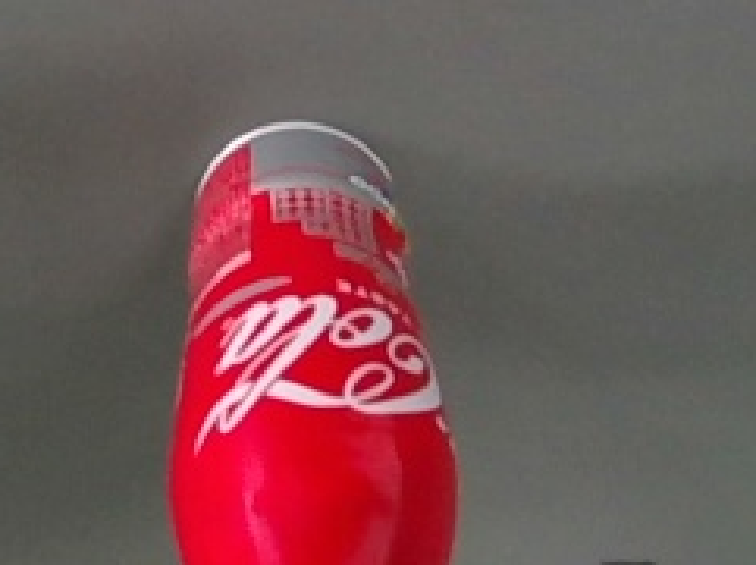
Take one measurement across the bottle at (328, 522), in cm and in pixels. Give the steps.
Real span ≈ 4.5 cm
Endpoints: (174, 522), (456, 522)
Span in pixels = 456 − 174 = 282 px
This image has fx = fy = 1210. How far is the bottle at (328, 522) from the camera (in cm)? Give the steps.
Distance from the camera = focal length × real span ÷ span in pixels = 1210 × 4.5 ÷ 282 = 19.3 cm
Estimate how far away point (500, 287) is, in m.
0.32
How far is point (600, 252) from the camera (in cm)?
31.7
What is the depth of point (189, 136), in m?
0.30
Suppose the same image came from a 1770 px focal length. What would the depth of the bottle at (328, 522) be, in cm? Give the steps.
Distance from the camera = focal length × real span ÷ span in pixels = 1770 × 4.5 ÷ 282 = 28.2 cm
